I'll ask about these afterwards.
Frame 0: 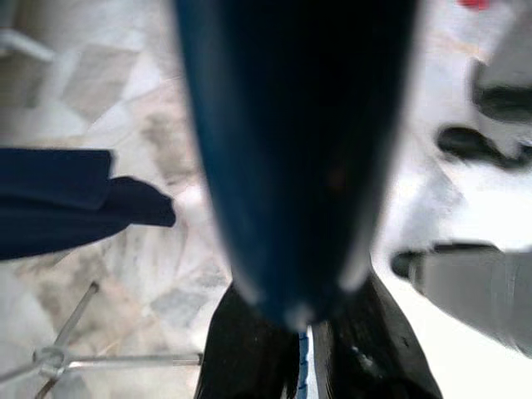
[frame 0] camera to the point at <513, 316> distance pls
24.6 centimeters
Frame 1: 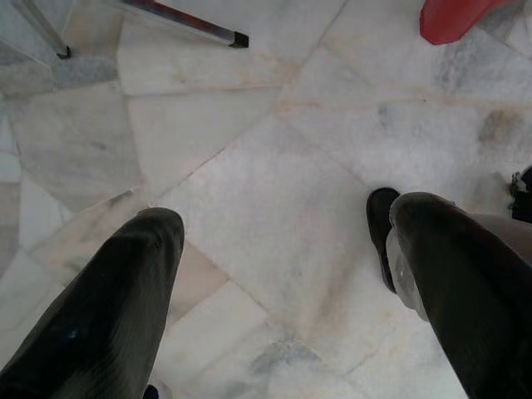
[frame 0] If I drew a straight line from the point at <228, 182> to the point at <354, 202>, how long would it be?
3.1 centimeters
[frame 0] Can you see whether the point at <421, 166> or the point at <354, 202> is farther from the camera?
The point at <421, 166>
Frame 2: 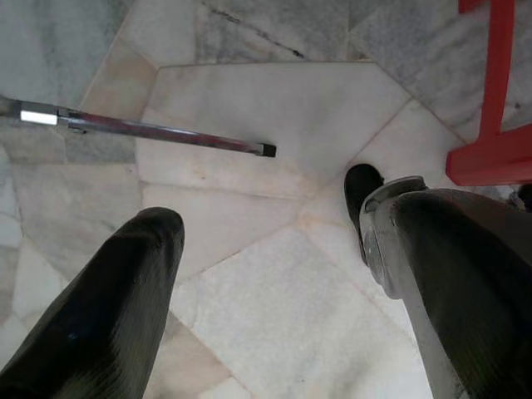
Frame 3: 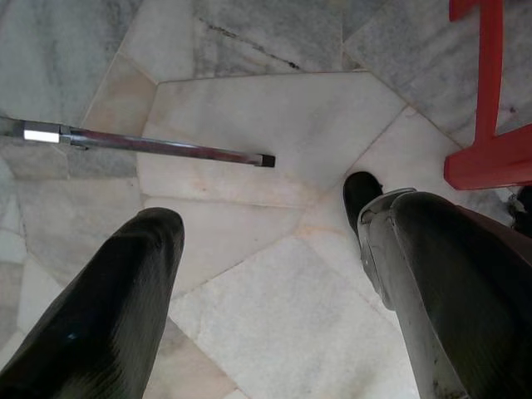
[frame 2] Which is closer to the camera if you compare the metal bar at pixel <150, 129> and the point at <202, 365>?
The metal bar at pixel <150, 129>
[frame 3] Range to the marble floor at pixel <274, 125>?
64.5 centimeters
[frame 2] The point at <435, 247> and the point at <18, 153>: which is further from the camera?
The point at <18, 153>
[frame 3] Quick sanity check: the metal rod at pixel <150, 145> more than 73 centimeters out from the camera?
No
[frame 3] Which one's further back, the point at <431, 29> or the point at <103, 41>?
The point at <103, 41>
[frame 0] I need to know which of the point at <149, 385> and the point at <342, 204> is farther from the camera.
The point at <149, 385>
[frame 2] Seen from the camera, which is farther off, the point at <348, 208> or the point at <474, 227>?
The point at <348, 208>
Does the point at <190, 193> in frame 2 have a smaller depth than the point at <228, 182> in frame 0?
No
